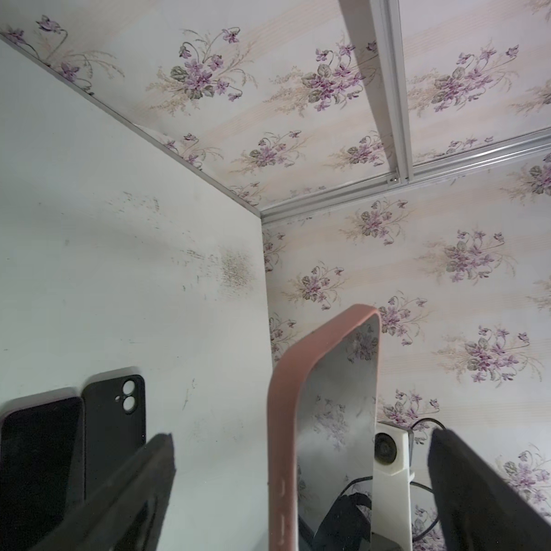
alignment move for the black phone at 40,488? (in millimeters)
Answer:
It needs 245 millimeters left and 208 millimeters down.
Guess how far the black phone at 40,488 is from the lens. (in millimeters)
Answer:
Roughly 285 millimeters.
fingertips—the phone case at 113,427 distance? (in millimeters)
Answer:
367 millimeters.
